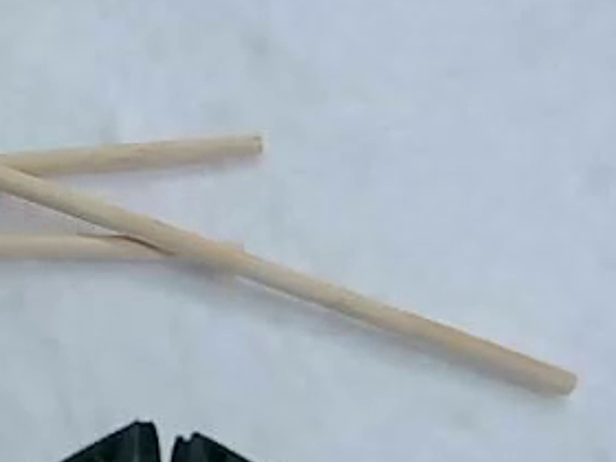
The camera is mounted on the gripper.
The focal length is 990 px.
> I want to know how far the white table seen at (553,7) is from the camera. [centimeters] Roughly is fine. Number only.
25
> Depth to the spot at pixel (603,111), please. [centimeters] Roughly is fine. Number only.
24
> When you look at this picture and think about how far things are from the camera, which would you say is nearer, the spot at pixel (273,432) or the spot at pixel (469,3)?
spot at pixel (273,432)
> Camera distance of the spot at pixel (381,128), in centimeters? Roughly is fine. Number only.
24
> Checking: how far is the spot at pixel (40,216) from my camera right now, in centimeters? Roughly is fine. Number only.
23
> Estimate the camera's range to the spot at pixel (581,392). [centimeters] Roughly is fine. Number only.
21
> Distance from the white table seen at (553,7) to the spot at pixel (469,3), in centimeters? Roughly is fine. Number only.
2
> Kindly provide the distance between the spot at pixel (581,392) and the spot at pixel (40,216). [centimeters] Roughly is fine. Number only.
13
